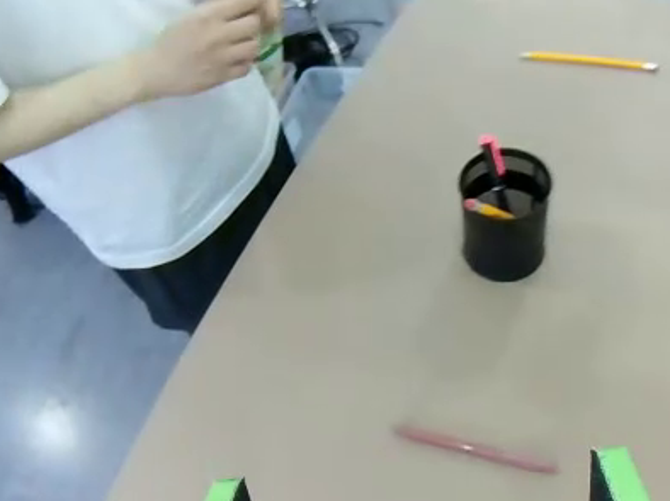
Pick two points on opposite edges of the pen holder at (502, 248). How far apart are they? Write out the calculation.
Real size ≈ 12.5 cm
Edges: (505, 148), (505, 281)
Apparent size = 281 − 148 = 133 px
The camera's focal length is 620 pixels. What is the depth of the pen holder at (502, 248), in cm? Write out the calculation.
Depth = focal length × real size / apparent size = 620 × 12.5 / 133 = 58.3 cm
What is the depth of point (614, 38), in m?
0.764
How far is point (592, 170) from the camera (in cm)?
65.0
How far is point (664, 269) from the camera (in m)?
0.581
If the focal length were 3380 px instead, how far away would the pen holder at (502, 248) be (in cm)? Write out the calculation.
Depth = focal length × real size / apparent size = 3380 × 12.5 / 133 = 317.7 cm
